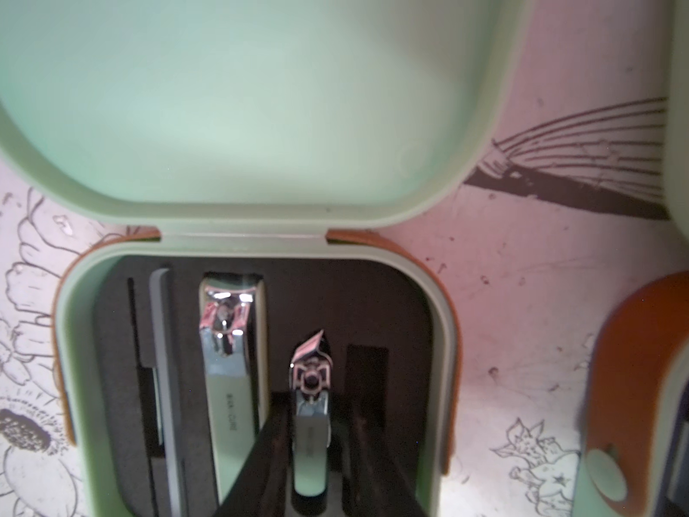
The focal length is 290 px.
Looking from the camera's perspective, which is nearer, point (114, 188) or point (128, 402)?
point (114, 188)

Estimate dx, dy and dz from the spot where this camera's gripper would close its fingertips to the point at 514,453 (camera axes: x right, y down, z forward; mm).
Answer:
(65, 13, 10)

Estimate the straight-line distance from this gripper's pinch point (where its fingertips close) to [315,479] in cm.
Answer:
1.7

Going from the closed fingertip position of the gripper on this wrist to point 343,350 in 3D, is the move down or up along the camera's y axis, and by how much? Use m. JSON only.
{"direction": "up", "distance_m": 0.024}

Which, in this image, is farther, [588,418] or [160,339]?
[588,418]

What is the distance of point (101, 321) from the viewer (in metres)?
0.079

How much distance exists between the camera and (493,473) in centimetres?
10.7

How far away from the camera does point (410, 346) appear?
0.083 meters

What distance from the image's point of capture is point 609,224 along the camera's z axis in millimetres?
90

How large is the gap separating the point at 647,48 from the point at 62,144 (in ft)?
0.477

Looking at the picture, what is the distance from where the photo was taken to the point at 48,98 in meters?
0.054

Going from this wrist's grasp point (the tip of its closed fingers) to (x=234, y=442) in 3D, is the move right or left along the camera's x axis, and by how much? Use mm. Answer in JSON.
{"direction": "left", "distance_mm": 26}

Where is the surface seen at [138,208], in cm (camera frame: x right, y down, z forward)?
(-5.1, -1.2, 6.7)

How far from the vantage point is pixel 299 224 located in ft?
0.225

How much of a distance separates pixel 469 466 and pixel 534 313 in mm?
55

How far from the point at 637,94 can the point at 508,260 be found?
0.166 feet

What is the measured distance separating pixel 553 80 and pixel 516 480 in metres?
0.119

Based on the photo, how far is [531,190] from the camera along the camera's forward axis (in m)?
0.088

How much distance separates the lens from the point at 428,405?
0.087 meters

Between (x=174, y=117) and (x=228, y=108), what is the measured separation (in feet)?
0.038

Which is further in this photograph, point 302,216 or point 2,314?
point 2,314

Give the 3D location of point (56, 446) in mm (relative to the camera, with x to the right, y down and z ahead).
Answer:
(-112, 68, 104)

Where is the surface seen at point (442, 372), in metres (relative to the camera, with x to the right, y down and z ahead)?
(0.025, 0.028, 0.080)

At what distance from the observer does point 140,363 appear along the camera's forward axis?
0.082 meters

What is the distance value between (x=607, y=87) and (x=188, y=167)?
11.0 centimetres
